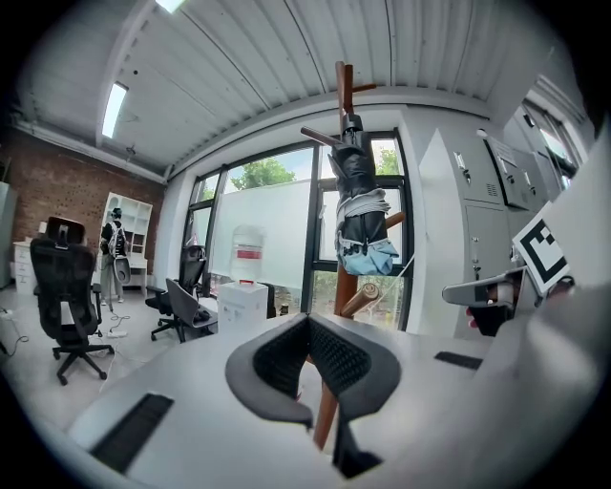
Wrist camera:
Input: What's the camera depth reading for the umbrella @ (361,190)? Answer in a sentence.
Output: The umbrella @ (361,190) lies at roughly 0.15 meters from the camera.
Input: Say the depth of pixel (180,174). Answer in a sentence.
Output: The camera is separated from pixel (180,174) by 2.26 meters.
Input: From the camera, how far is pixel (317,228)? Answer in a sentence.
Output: The distance from the camera to pixel (317,228) comes out to 1.41 meters.
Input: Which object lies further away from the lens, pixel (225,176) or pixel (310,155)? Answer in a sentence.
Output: Between pixel (225,176) and pixel (310,155), the one lying at greater depth is pixel (225,176).
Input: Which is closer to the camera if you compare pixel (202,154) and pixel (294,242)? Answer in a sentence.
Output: Of pixel (202,154) and pixel (294,242), the shallower in depth is pixel (294,242).
